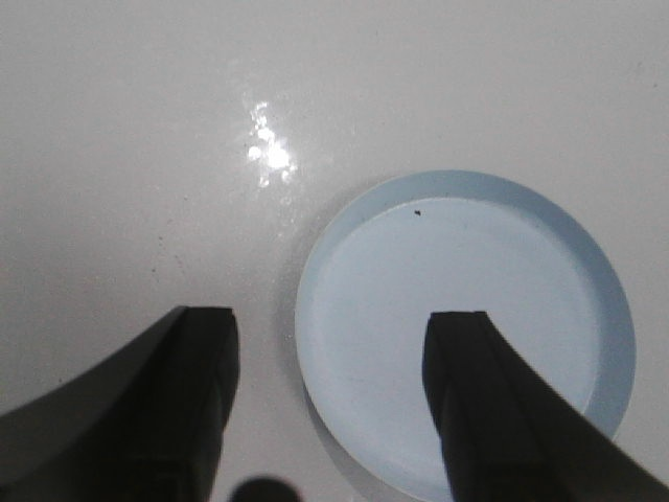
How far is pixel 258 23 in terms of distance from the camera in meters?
0.386

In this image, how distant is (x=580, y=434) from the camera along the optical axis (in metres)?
0.075

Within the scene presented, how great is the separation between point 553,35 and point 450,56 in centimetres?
8.1

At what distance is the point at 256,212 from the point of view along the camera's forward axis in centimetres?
32.3

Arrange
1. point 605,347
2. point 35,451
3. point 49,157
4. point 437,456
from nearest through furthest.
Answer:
point 35,451 < point 437,456 < point 605,347 < point 49,157

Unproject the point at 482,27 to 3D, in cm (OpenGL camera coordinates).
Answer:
(11.0, 14.9, -38.6)

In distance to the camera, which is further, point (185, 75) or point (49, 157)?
point (185, 75)

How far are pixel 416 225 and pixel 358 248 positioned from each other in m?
0.040

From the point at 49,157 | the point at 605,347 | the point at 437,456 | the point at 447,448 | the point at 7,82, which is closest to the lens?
the point at 447,448

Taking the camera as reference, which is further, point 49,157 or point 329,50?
point 329,50

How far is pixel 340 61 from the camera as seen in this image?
37.2cm

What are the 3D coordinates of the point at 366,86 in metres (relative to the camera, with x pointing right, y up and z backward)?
(0.022, 0.100, -0.363)

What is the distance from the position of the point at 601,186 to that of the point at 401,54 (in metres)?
0.164

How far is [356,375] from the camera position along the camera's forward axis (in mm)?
286

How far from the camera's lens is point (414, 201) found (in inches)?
12.89

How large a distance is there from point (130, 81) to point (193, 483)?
1.120 feet

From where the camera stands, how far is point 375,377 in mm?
286

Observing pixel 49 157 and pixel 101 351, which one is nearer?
pixel 101 351

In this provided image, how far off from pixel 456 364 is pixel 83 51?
0.379 m

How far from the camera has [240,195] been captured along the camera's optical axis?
328mm

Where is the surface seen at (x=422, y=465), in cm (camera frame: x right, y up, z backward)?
(4.6, -12.4, -26.9)

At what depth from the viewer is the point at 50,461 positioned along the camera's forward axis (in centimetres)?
6.4

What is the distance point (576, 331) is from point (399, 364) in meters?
0.104
